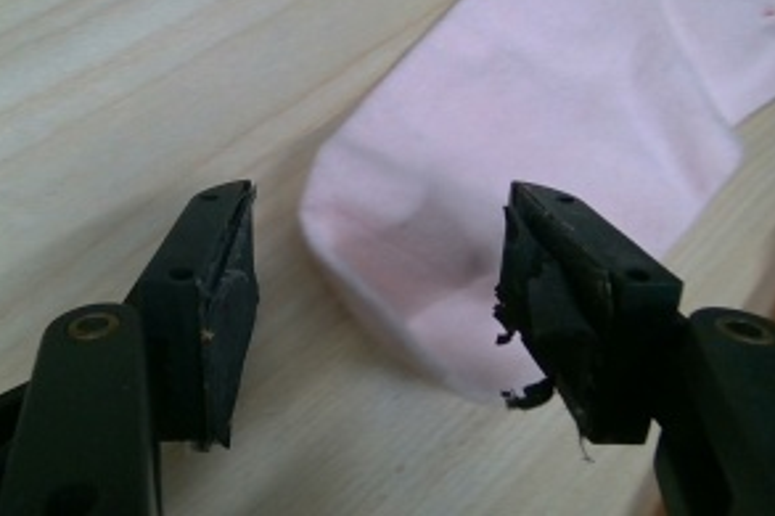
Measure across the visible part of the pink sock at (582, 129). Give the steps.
True span ≈ 8.4 cm
Endpoints: (451, 13), (689, 223)
Span in the image = √((689 − 451)² + (223 − 13)²) = 317 px
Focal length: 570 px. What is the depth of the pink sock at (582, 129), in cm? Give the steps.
Depth = focal length × true span ÷ span in the image = 570 × 8.4 ÷ 317 = 15.1 cm
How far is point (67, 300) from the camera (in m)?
0.107
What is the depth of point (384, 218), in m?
0.128
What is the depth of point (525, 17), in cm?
15.0
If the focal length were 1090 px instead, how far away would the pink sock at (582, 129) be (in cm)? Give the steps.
Depth = focal length × true span ÷ span in the image = 1090 × 8.4 ÷ 317 = 28.9 cm
